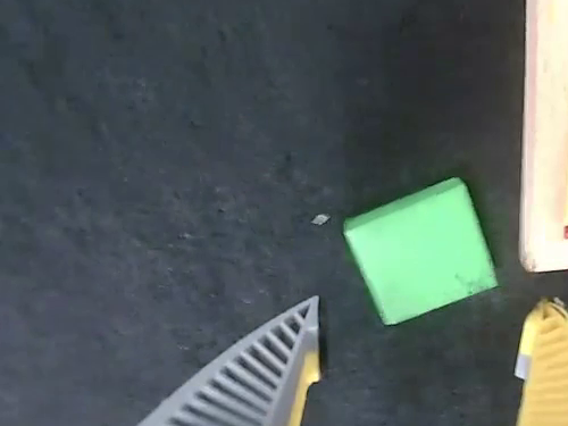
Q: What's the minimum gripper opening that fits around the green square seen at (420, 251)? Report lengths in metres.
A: 0.036 m
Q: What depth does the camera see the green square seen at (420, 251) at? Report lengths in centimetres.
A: 14.7 cm
